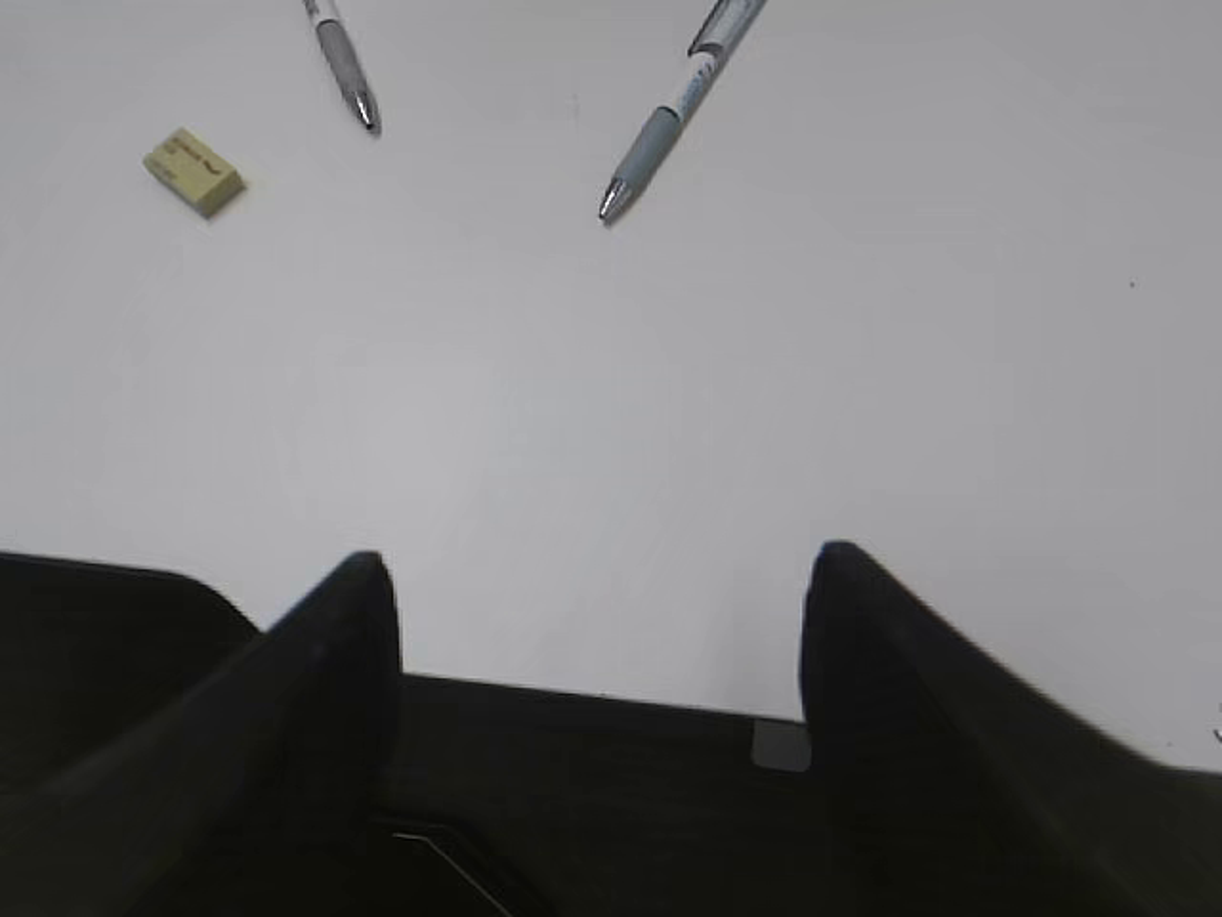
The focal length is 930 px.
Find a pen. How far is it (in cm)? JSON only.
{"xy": [642, 153], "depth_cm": 36.7}
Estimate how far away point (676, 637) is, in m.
0.309
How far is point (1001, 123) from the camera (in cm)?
38.0
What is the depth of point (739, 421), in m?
0.335
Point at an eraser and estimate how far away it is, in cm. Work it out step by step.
Pixel: (184, 163)
Opposite edges: (161, 144), (229, 200)
Apparent size = √((229 − 161)² + (200 − 144)²) = 88 px
Actual size ≈ 3.4 cm
Depth = focal length × actual size ÷ apparent size = 930 × 3.4 ÷ 88 = 35.9 cm
